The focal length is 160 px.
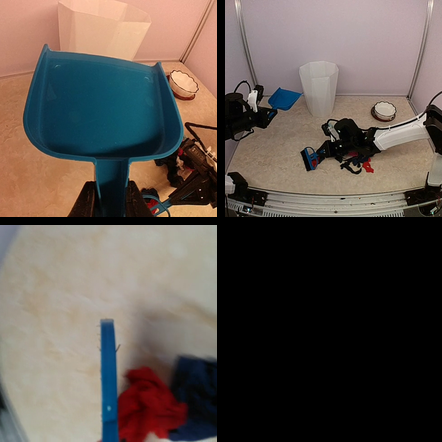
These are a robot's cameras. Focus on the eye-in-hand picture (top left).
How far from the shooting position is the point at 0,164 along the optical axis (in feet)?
1.016

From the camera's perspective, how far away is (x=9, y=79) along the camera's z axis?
1.611ft

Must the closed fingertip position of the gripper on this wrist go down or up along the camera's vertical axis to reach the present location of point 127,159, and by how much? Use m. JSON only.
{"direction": "up", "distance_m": 0.022}

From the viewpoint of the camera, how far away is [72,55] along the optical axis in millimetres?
149

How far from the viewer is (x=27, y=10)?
15.14 inches

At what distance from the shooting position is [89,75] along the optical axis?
142 millimetres

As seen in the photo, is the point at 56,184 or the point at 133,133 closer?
the point at 133,133

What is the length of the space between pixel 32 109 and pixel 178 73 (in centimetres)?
69.4

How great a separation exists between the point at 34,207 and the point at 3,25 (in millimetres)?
516

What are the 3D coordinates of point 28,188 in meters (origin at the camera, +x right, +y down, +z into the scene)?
(-0.178, 0.178, 0.295)

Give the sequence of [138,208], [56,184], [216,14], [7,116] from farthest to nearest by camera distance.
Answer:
[216,14] → [7,116] → [56,184] → [138,208]

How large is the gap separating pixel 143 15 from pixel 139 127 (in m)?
0.347

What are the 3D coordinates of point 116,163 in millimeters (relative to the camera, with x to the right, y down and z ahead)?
(5, 32, 88)

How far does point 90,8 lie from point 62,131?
16.25 inches

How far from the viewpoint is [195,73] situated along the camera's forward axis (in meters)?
0.871

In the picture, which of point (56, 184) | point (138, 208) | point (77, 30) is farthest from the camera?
point (56, 184)

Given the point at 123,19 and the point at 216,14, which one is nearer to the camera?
the point at 123,19

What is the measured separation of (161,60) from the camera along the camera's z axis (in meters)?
0.842

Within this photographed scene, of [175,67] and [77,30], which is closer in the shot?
[77,30]

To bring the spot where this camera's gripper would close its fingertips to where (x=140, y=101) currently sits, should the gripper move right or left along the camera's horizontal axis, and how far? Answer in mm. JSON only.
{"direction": "right", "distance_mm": 28}

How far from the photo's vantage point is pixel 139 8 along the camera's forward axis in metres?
0.541

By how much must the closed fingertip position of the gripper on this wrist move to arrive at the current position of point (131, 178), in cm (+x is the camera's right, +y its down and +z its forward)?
(5.7, 12.3, 27.2)

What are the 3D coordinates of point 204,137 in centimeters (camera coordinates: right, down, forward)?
(35.0, 10.6, 50.7)

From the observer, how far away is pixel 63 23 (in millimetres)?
293

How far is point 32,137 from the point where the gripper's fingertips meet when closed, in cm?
5.8

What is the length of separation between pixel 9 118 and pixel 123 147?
1.328 ft

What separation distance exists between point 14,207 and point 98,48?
38.3 centimetres
